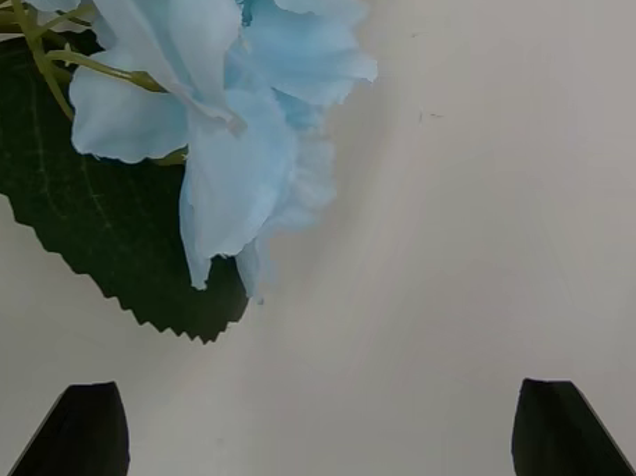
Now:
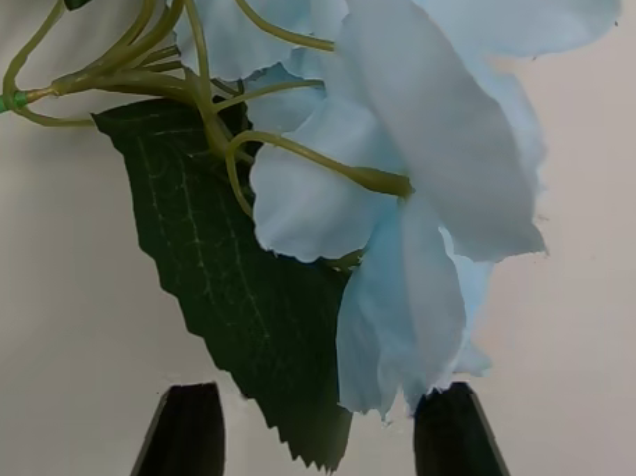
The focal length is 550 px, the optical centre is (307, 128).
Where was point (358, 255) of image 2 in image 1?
[182, 153]
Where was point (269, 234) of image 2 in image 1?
[83, 140]
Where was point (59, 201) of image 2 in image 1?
out of view
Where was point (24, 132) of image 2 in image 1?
out of view
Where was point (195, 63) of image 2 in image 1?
out of view
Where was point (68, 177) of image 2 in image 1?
out of view
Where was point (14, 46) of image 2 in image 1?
out of view
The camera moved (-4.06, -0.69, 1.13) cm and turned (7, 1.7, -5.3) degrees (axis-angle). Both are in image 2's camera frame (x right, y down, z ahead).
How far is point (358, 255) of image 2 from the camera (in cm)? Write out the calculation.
In image 1: (182, 153)
Lens distortion: small
Without the rotation = (182, 153) rotated by (-7, -1.7, 5.3) degrees = (158, 209)
Shift in x = 158 - 358 = -200 px
Pixels from centre = 158 - 307 = -149 px
Depth = (focal length * move right - pixels from centre * move ahead) / shift = (550 * (-4.06) - (-149) * 1.13) / (-200) = (-2233 - (-168.37)) / (-200) = -2064.63 / (-200) = 10.3 cm
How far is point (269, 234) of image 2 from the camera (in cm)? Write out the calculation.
In image 1: (83, 140)
Lens distortion: small
Without the rotation = (83, 140) rotated by (-7, -1.7, 5.3) degrees = (59, 186)
Shift in x = 59 - 269 = -210 px
Pixels from centre = 59 - 307 = -248 px
Depth = (focal length * move right - pixels from centre * move ahead) / shift = (550 * (-4.06) - (-248) * 1.13) / (-210) = (-2233 - (-280.24)) / (-210) = -1952.76 / (-210) = 9.3 cm
